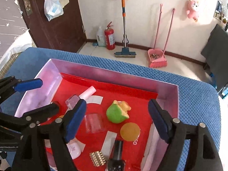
To grasp the green toy at (117, 113), the gripper must open about 4 cm.
